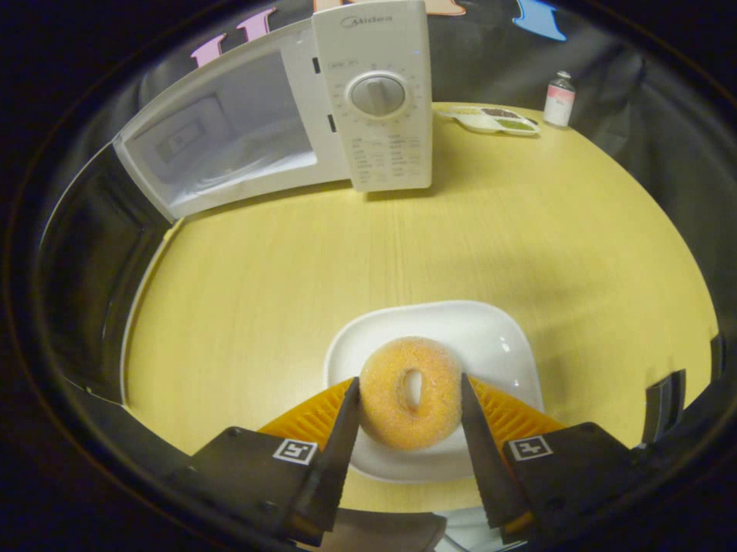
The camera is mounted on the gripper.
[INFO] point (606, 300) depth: 5.4 inches.
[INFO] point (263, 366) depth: 7.0 inches.
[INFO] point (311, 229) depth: 9.8 inches.
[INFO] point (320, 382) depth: 6.4 inches.
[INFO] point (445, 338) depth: 6.2 inches.
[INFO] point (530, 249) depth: 7.2 inches.
